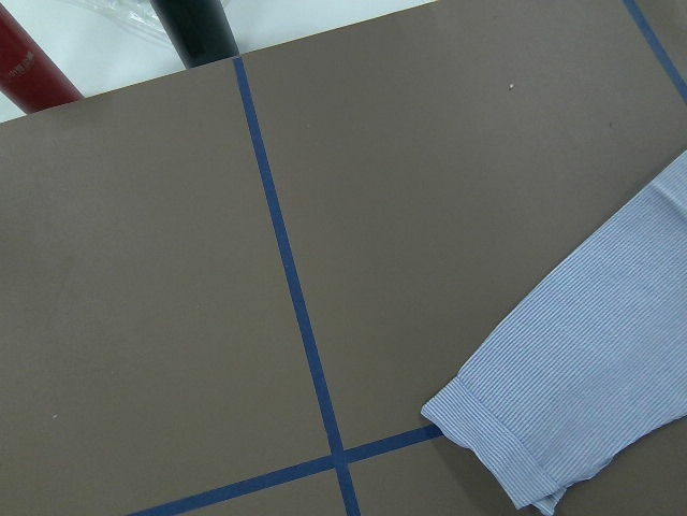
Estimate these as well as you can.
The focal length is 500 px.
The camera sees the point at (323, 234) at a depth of 17.7in.
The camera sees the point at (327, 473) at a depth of 15.2in.
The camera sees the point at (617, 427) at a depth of 15.0in.
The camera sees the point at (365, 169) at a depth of 18.4in.
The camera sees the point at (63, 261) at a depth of 18.0in.
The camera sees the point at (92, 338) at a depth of 17.1in.
